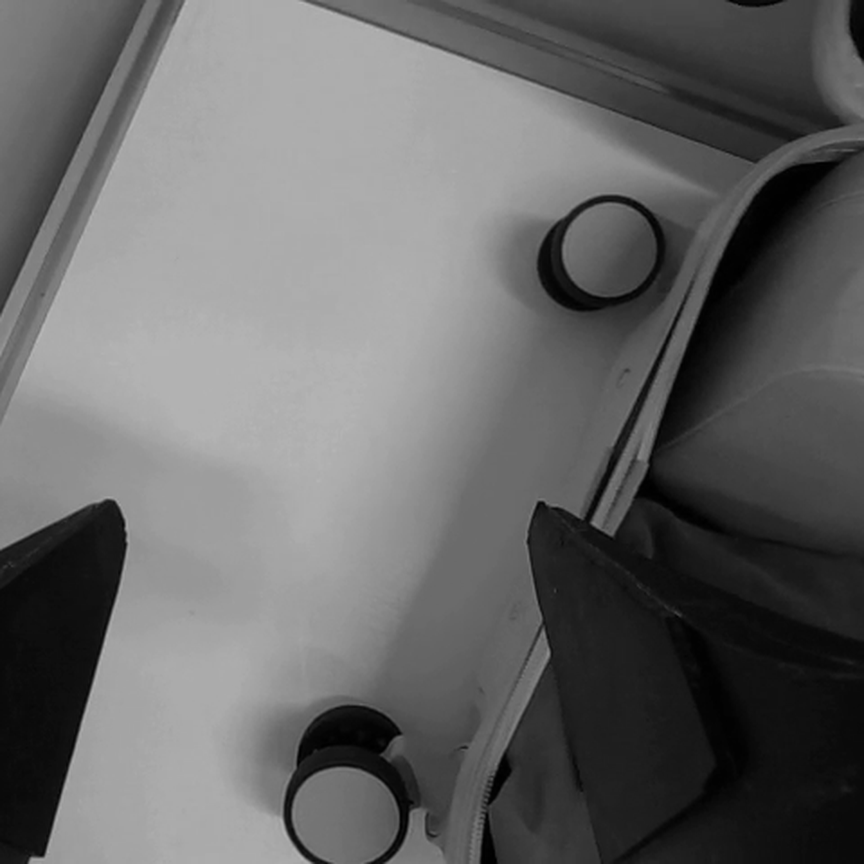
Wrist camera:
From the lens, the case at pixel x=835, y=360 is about 242 millimeters away.
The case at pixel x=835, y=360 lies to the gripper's right.
